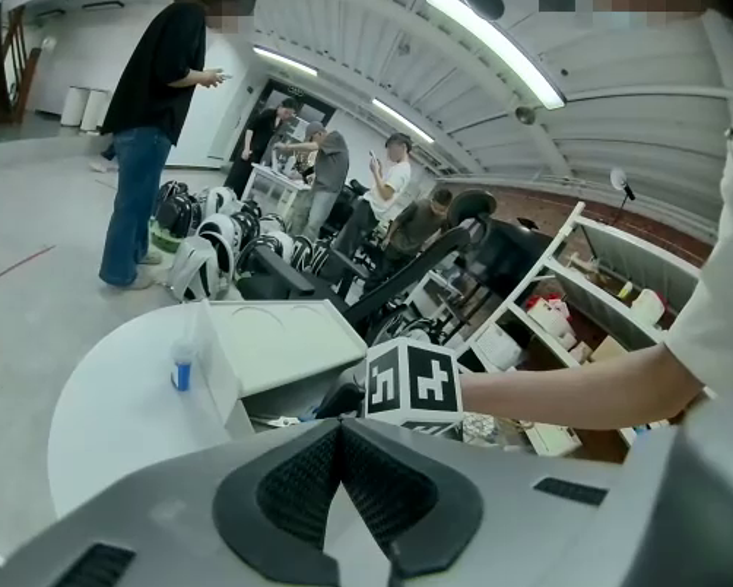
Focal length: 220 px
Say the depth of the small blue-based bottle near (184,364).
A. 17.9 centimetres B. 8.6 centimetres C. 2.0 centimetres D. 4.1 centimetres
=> A
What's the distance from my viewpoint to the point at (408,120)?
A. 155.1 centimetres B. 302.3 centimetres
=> B
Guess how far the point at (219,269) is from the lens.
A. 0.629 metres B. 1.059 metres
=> B
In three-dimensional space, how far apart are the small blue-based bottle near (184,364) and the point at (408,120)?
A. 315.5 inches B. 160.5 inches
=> B
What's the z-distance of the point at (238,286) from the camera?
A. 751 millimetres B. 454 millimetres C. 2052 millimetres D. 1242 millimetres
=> A
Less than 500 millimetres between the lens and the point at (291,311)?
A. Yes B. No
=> A
